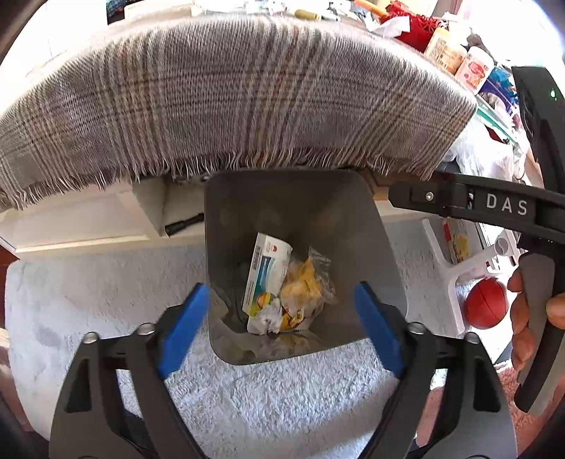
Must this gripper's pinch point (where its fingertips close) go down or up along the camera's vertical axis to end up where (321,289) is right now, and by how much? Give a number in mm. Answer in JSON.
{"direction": "down", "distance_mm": 69}

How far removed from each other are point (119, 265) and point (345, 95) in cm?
49.1

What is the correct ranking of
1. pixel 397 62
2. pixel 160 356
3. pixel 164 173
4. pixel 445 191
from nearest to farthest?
pixel 160 356, pixel 445 191, pixel 397 62, pixel 164 173

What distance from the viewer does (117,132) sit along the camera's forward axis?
0.451 feet

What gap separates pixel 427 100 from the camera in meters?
0.169

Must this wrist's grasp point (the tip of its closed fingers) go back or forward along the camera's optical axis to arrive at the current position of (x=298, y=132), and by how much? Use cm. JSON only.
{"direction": "forward", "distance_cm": 7.2}

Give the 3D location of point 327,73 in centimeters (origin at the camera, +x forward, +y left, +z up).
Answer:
(14.2, -3.6, 12.5)

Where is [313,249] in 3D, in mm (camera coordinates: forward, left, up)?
(381, -53, -39)

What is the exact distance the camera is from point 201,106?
0.490 ft

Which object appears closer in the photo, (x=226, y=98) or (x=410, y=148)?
(x=226, y=98)

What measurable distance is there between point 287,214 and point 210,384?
0.336 metres

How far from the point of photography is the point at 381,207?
0.495m

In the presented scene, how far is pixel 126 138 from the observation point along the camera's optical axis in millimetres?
147

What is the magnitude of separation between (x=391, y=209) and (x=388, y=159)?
11.20 inches

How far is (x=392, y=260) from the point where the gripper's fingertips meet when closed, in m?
0.148

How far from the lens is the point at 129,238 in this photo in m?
0.352

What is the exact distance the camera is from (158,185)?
13.72 inches

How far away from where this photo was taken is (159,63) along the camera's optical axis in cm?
10.2

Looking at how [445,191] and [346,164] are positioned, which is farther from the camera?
[346,164]

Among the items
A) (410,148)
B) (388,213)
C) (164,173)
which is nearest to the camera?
(164,173)

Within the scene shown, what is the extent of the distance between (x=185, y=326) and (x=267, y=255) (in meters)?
0.255

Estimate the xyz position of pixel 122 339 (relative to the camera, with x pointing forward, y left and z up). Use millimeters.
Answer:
(62, 66, -46)

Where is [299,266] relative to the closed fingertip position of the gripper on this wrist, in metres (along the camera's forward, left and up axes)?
(0.232, -0.028, -0.032)

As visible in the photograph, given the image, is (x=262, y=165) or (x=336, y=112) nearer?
(x=336, y=112)

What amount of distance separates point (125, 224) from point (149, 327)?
0.340m

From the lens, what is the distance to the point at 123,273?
35.6 centimetres

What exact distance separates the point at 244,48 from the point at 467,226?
0.668 metres
